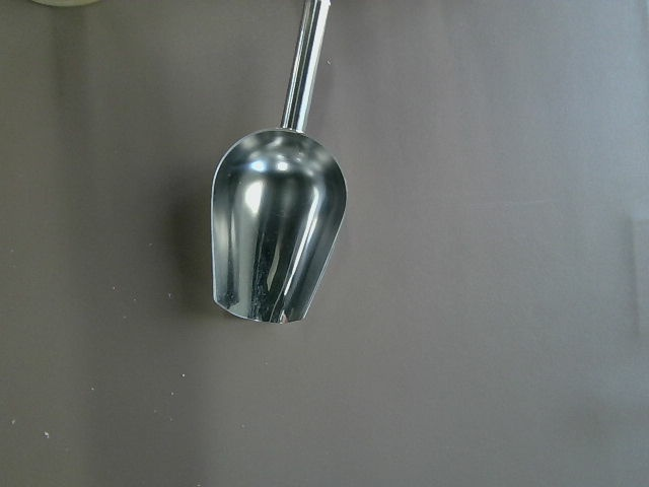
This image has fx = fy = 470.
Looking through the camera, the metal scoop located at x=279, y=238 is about 348 millimetres away.
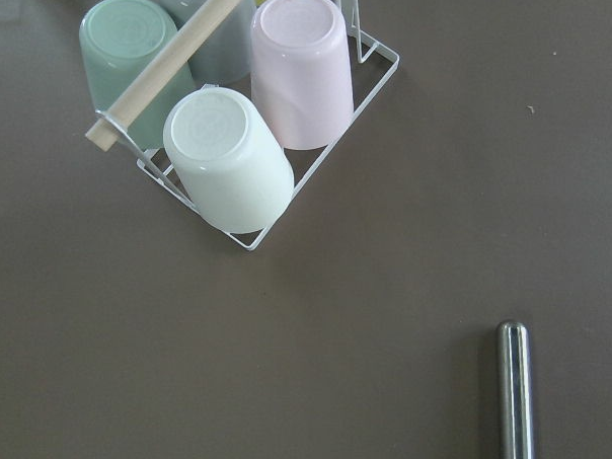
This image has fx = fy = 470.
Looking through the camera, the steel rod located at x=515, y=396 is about 371 millimetres away.
